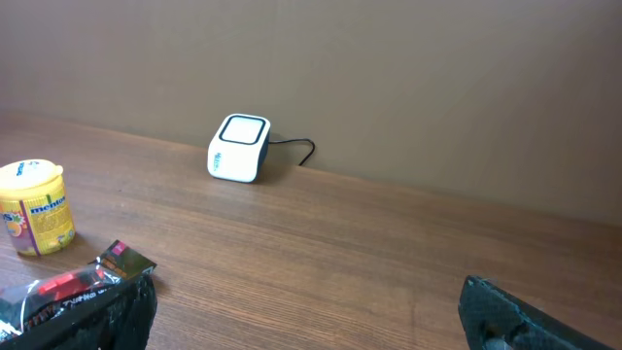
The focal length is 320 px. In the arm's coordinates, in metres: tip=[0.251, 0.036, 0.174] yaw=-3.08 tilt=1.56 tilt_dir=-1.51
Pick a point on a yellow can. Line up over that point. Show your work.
Yellow can: pixel (35, 210)
Going straight down, the gripper lands: below the image
Gap right in the image: about -0.265 m
Gap up in the image: about 0.201 m
Image right, in the arm's axes = (cos(yaw), sin(yaw)) = (cos(-3.08), sin(-3.08)) = (-0.998, -0.062)
Image up, in the arm's axes = (-sin(yaw), cos(yaw)) = (0.062, -0.998)
Move = gap right * image right + gap up * image up = -0.265 * (-0.998, -0.062) + 0.201 * (0.062, -0.998) = (0.277, -0.184) m
Target = tip + move = (0.251, 0.036) + (0.277, -0.184) = (0.528, -0.148) m
Length of the move = sqrt(0.277^2 + (-0.184)^2) = 0.333 m
Lined up to begin with (within 0.02 m)? 0.333 >= 0.02, so no
